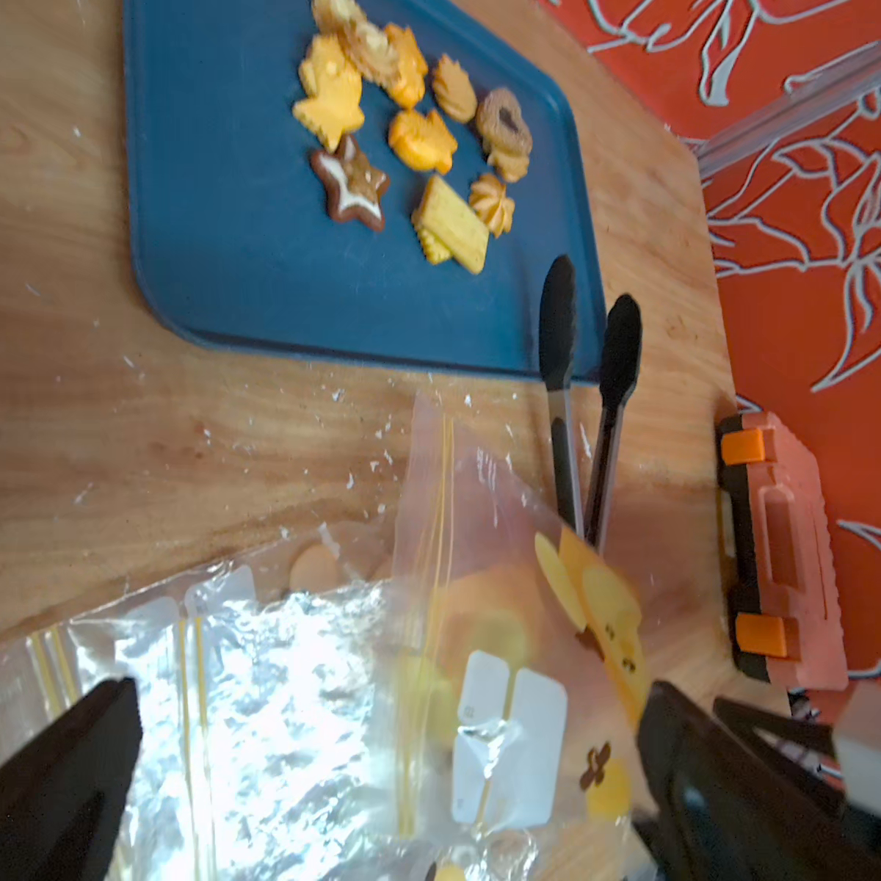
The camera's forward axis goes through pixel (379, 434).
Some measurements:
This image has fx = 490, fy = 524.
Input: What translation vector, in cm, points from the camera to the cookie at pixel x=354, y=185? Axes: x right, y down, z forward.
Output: -1.9, -12.3, 26.9
